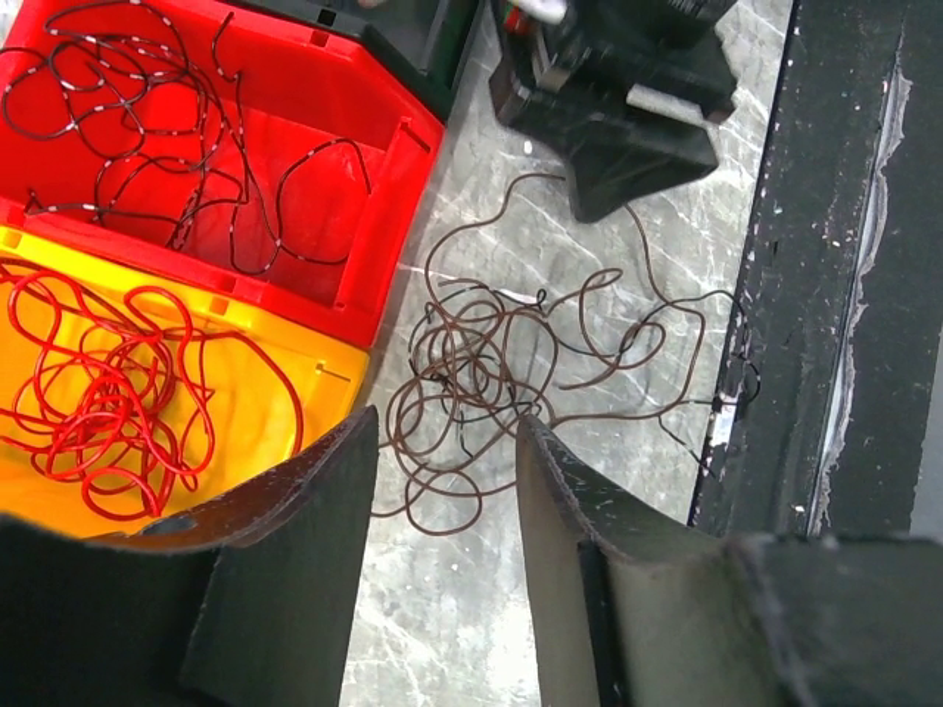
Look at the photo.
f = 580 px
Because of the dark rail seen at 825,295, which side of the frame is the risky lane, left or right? Right
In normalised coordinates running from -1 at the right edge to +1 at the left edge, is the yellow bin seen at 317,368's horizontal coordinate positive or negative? Positive
